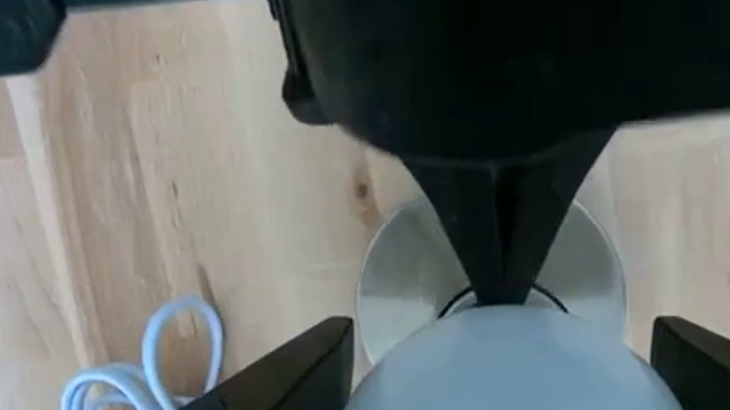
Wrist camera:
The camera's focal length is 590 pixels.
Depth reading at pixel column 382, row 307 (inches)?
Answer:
Looks like 8.5 inches.
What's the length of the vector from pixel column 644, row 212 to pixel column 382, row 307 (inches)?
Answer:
That's roughly 4.2 inches.
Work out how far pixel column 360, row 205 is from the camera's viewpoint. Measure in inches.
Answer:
About 9.0 inches from the camera.
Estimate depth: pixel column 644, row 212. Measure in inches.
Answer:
8.3 inches.
